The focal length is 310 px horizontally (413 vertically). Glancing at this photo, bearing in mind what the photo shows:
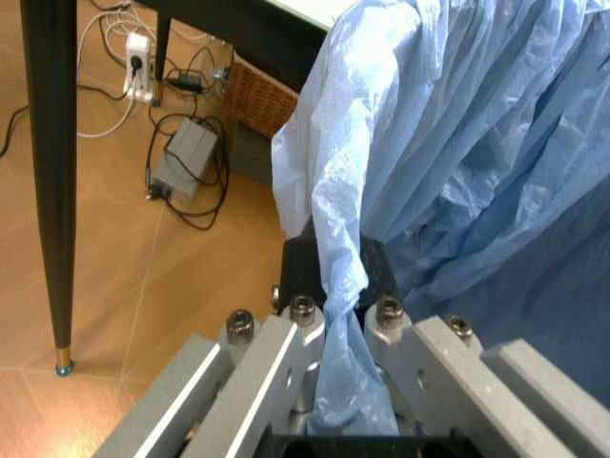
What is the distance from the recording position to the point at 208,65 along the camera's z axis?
135.2cm

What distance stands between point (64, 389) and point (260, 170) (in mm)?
758

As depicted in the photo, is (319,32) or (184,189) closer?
(319,32)

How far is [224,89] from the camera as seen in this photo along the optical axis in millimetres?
1339

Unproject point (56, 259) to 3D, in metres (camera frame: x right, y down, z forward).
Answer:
(-0.404, 0.032, 0.508)

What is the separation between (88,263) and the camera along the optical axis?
84.8 centimetres

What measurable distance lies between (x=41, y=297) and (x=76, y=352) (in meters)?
0.14

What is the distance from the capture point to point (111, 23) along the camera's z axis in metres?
1.29

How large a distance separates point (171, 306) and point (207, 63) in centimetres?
85.8

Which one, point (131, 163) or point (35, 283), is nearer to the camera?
point (35, 283)

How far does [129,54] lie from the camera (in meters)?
1.07

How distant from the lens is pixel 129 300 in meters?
0.84

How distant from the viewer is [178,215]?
1.01 meters

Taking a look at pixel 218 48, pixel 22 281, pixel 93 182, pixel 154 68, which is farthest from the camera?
pixel 218 48

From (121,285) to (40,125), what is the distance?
0.55 m

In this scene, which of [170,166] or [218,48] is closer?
[170,166]

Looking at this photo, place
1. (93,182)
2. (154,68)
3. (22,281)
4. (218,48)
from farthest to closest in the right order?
1. (218,48)
2. (154,68)
3. (93,182)
4. (22,281)

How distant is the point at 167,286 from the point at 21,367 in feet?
1.09

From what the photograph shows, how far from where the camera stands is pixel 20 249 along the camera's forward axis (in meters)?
0.80

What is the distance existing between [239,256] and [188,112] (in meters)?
0.53

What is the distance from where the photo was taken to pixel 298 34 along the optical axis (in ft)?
0.84

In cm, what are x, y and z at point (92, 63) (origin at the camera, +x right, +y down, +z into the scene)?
(-78.9, -47.9, 116.2)

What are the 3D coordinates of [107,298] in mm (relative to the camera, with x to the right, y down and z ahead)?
(-521, 131, 826)
